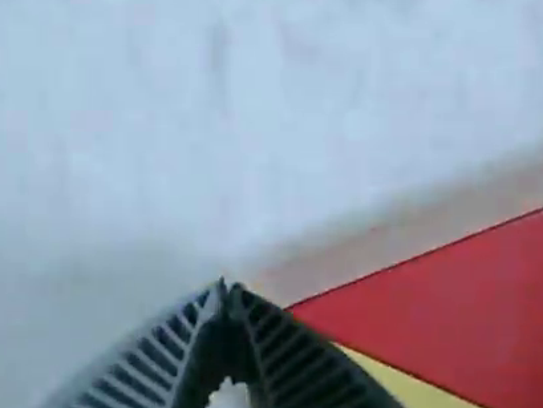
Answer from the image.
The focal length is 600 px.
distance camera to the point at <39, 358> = 5.3in.
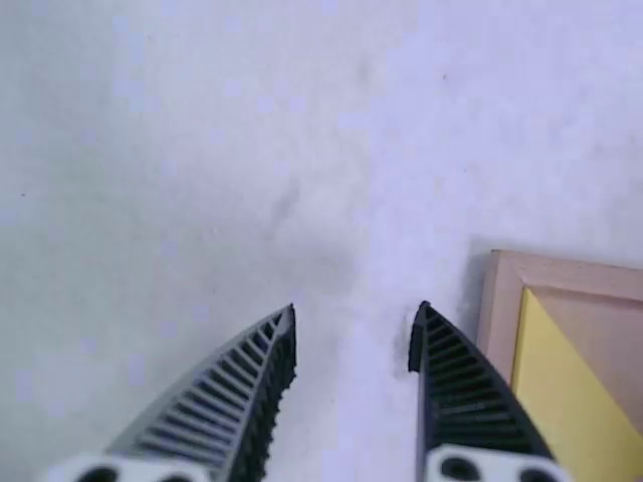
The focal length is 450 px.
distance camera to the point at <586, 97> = 5.8in.
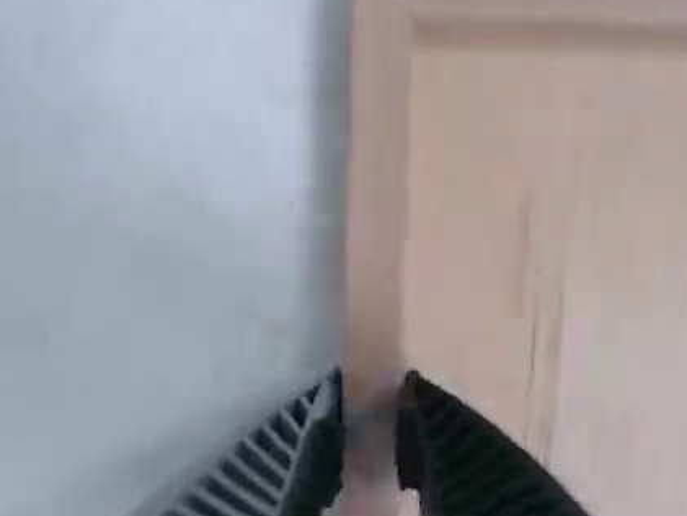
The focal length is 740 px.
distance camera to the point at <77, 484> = 4.9in.
